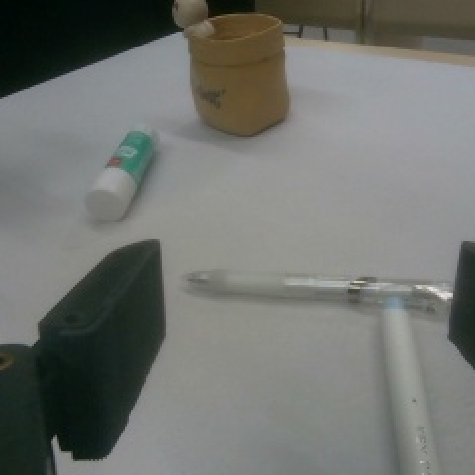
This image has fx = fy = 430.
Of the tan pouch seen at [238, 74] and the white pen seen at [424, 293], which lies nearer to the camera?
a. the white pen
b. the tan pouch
a. the white pen
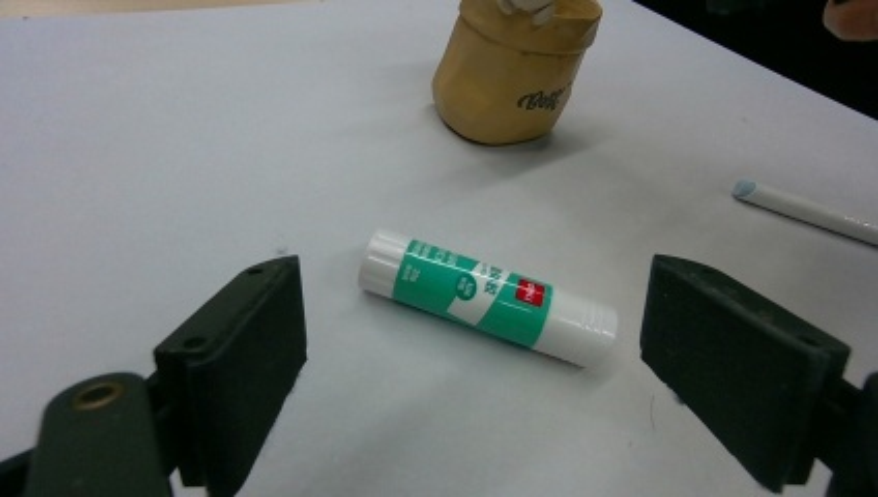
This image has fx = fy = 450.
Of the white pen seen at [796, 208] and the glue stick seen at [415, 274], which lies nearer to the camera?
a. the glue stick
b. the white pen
a. the glue stick
